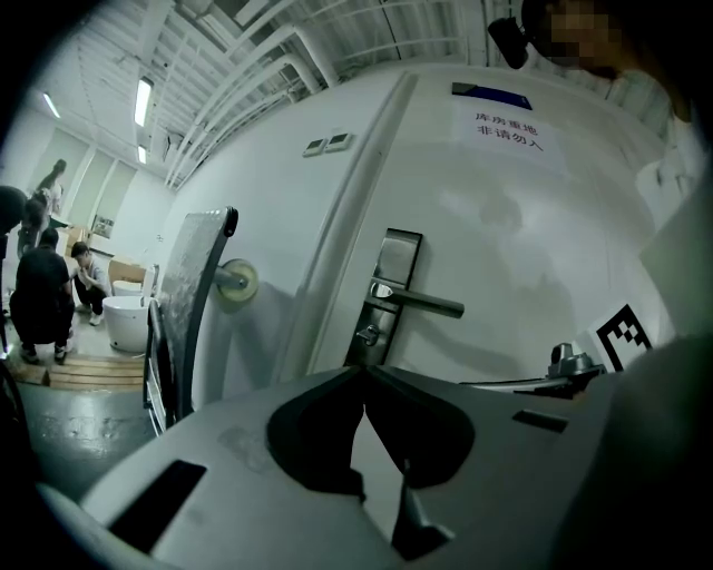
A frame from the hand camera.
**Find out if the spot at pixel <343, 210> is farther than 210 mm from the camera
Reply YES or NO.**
YES.

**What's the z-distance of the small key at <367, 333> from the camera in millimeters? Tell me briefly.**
Around 285 mm.

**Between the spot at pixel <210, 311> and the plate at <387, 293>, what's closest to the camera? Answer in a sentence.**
The plate at <387, 293> is closest.

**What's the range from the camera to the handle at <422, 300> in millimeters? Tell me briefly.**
Somewhere near 213 mm.

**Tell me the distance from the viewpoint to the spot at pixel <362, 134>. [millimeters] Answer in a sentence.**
It's roughly 450 mm from the lens.

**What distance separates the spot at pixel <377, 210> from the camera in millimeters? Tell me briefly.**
Approximately 340 mm.

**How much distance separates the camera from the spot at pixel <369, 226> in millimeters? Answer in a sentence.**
The depth is 339 mm.

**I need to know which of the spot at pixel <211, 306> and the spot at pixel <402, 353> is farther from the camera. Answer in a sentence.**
It's the spot at pixel <211, 306>.

